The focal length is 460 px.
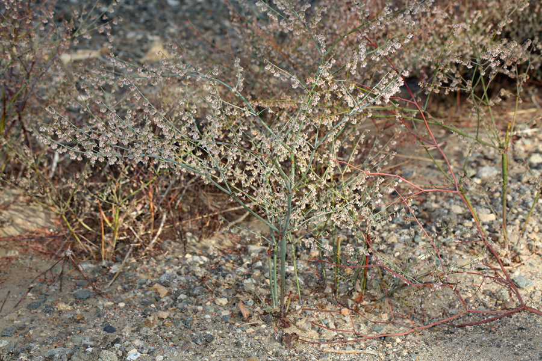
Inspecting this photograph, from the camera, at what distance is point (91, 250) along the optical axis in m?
3.28

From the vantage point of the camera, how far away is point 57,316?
266 cm

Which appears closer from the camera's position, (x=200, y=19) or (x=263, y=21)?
(x=263, y=21)

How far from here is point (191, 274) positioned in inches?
122

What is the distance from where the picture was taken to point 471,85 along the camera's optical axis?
272 cm

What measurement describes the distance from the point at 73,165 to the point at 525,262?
12.1ft

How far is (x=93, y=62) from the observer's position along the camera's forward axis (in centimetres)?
374

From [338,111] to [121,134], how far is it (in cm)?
131

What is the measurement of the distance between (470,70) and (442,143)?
1189 millimetres

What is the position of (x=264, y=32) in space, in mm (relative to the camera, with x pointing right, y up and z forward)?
(-57, 1224, 3811)

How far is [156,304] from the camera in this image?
2.80 meters

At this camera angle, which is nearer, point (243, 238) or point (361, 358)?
point (361, 358)

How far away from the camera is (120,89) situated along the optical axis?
18.8 feet

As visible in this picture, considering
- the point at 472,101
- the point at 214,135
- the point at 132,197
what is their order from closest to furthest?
the point at 214,135 → the point at 472,101 → the point at 132,197

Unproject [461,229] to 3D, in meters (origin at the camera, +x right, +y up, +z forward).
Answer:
(1.33, -0.34, 3.23)

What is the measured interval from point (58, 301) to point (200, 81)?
165 cm

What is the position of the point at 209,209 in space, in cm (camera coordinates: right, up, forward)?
(-48, -23, 358)

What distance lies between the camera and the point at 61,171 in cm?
375

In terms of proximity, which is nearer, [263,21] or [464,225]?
[464,225]

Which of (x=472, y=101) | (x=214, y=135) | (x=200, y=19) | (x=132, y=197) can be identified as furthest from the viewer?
(x=200, y=19)

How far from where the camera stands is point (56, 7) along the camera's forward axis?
743 centimetres

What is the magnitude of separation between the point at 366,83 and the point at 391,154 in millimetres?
695

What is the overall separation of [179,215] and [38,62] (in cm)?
159
